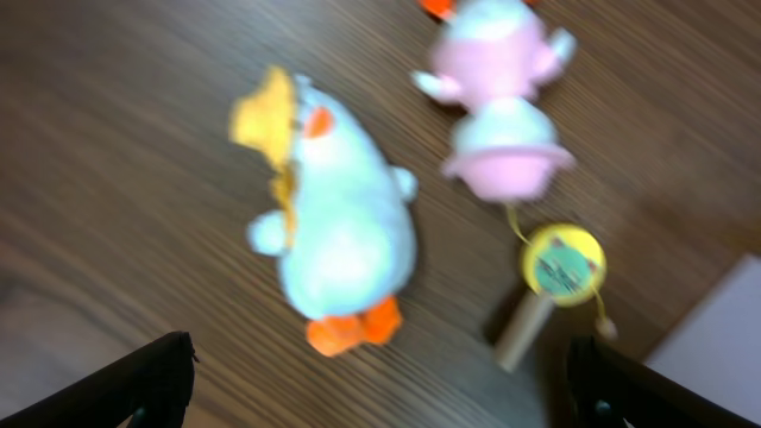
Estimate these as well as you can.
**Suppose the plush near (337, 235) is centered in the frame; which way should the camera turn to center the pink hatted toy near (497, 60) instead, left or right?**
right

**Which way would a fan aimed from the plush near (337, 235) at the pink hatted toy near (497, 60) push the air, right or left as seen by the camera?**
right

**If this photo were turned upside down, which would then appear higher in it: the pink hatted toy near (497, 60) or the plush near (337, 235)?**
the plush

